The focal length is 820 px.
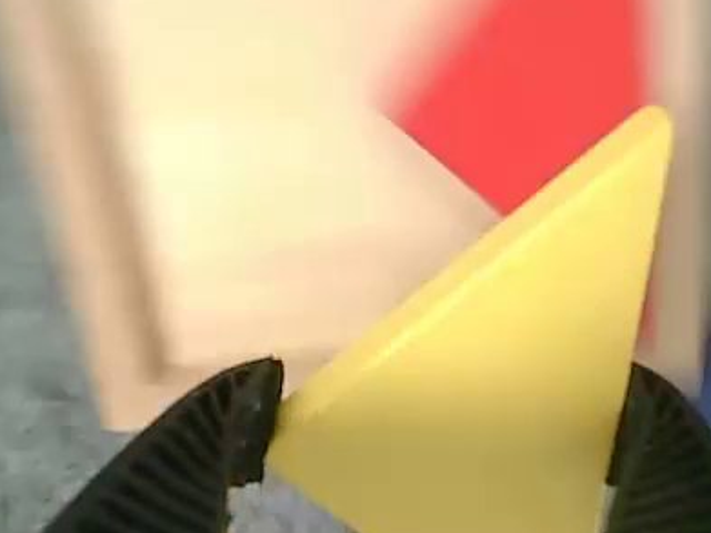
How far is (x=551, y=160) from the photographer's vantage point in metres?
0.157

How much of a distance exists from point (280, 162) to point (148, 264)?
3.5cm

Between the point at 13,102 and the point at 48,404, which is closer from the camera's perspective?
the point at 13,102

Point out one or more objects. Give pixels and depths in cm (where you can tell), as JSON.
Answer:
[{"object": "red triangle", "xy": [537, 88], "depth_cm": 15.4}, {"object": "yellow triangle", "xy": [482, 490]}, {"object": "wooden tray", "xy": [102, 271], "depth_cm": 16.8}]

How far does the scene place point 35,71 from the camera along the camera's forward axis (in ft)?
0.507

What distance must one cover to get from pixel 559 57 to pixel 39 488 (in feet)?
0.469

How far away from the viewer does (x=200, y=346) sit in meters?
0.175

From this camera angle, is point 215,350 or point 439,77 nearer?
point 439,77

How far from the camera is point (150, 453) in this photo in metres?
0.102

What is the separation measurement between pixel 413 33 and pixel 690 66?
0.053 metres

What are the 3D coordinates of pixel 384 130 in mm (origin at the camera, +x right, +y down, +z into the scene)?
(6, -26, 158)

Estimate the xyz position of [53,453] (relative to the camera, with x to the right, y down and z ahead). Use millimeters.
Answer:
(-65, 41, 184)

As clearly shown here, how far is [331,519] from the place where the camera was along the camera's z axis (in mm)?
189

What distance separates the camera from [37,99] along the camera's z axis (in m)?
0.155

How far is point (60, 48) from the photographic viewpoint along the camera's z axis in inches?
6.01

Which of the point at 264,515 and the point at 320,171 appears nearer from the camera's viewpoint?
the point at 320,171

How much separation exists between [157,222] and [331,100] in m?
0.042

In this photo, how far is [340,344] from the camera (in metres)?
0.174
